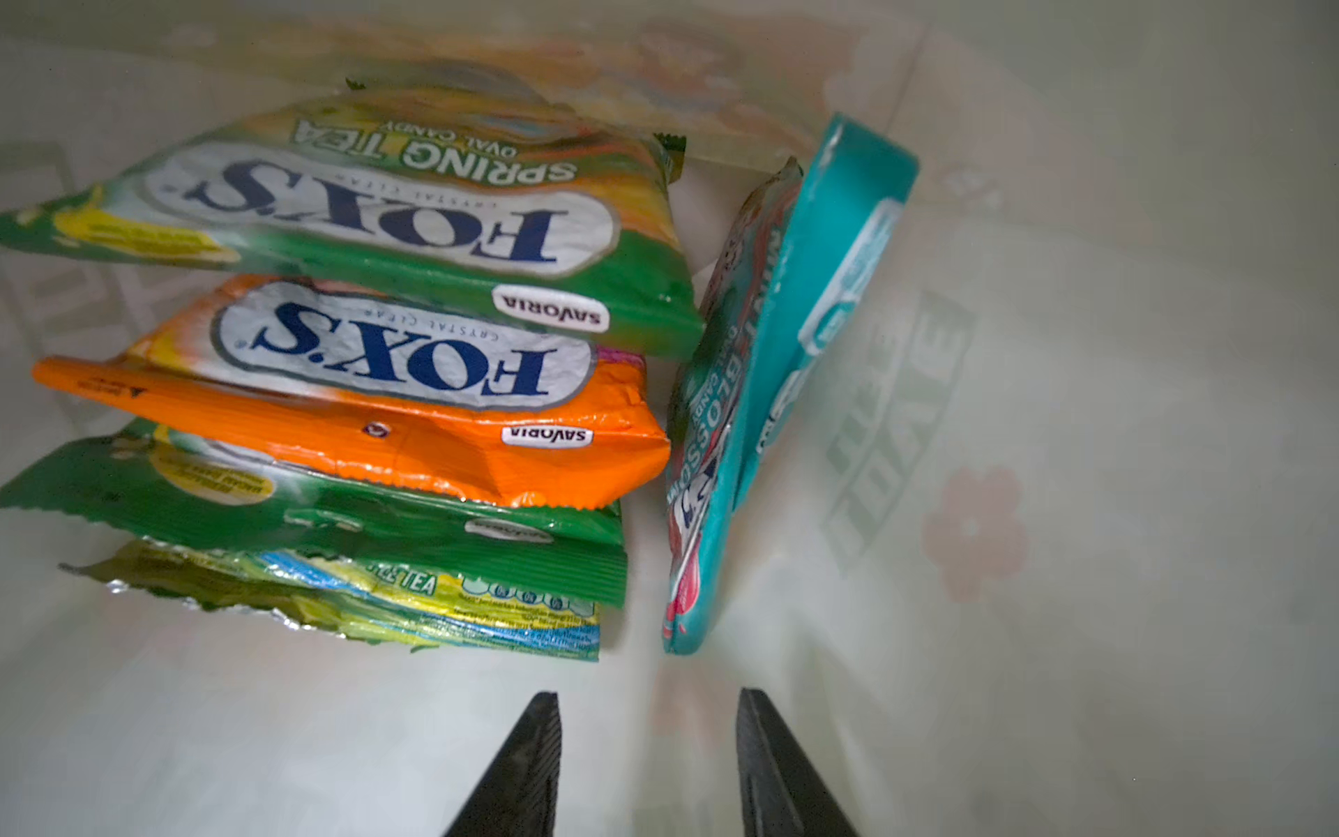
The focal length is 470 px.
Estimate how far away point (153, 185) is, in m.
0.111
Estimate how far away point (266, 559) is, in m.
0.127
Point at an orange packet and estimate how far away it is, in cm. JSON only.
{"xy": [351, 381], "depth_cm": 13.0}
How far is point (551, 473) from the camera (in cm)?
13.4
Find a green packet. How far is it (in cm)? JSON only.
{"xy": [183, 489], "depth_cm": 12.8}
